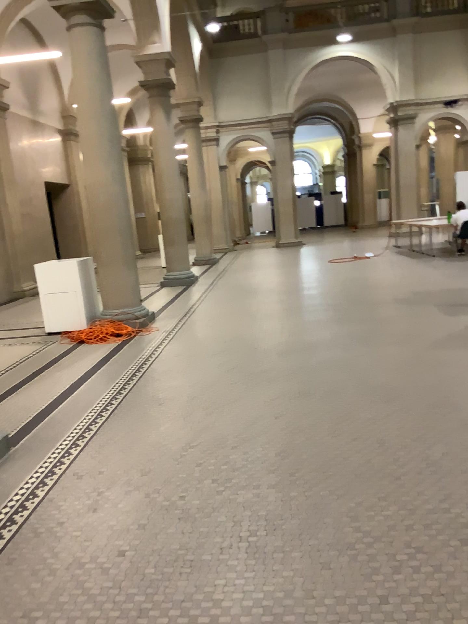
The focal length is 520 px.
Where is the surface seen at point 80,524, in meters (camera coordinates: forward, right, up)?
(2.57, -0.76, -1.09)

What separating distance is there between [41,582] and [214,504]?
86cm

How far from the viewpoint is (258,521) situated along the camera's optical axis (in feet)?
8.08

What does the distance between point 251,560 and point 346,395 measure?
1955mm

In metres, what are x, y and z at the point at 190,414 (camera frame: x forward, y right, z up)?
(3.83, -0.32, -0.81)

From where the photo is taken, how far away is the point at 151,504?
2.69 m

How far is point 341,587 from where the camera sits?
78.9 inches

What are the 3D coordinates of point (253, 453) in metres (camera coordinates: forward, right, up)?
(3.14, 0.12, -0.90)

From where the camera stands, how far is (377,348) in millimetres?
4996

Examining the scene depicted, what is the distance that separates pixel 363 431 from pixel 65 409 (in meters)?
2.32

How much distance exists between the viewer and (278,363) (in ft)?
15.9

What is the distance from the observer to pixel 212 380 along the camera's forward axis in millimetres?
4539

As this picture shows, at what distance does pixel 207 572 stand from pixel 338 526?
0.64 meters

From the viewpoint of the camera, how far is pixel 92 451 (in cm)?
336

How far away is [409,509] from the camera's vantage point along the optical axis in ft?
8.02

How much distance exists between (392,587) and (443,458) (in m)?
1.09

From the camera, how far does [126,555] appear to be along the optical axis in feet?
7.58
